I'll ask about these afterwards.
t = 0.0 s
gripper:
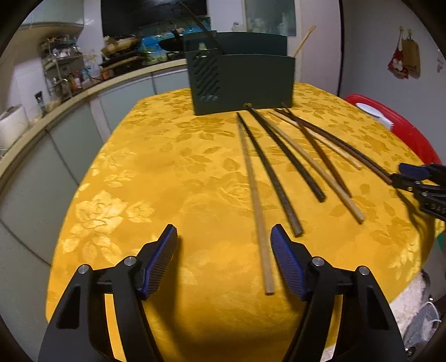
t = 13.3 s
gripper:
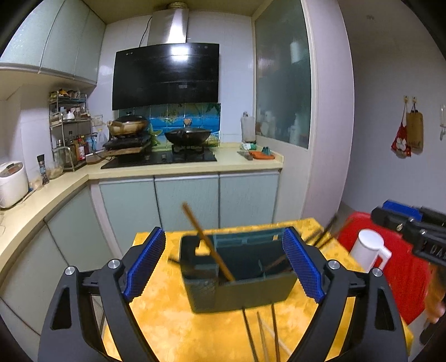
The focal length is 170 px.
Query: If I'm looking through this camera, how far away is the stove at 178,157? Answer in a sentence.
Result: I'd estimate 107.9 cm.
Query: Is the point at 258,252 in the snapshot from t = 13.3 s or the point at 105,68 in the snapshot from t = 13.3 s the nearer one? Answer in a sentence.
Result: The point at 258,252 in the snapshot from t = 13.3 s is nearer the lens.
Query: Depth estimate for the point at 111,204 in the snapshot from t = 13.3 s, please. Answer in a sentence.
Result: It's roughly 89.5 cm from the lens.
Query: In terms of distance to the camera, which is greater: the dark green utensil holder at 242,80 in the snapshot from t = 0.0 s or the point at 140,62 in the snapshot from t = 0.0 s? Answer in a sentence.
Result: The point at 140,62 in the snapshot from t = 0.0 s sits farther back.
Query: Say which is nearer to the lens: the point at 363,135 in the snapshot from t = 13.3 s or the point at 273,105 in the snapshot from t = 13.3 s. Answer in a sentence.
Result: The closer one is the point at 273,105 in the snapshot from t = 13.3 s.
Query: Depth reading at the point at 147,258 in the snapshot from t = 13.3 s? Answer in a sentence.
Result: The camera is 8.5 cm from the point at 147,258 in the snapshot from t = 13.3 s.
